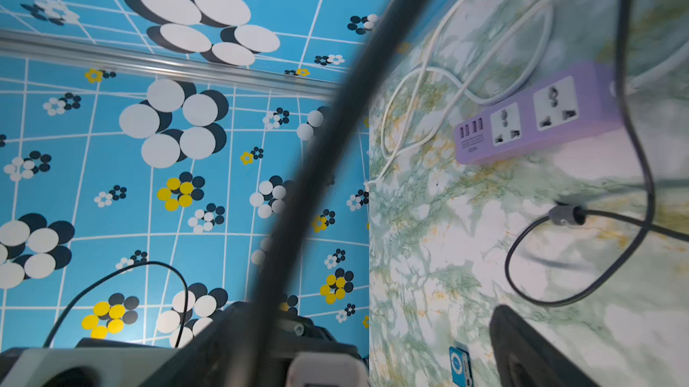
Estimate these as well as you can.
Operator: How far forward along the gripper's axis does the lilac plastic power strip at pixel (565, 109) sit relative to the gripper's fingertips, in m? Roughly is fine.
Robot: Still 0.15m.
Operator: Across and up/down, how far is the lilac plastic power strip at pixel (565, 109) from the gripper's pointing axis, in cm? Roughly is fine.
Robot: Shift 16cm right and 4cm up.
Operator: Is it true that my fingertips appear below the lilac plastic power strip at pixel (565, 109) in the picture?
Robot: Yes.
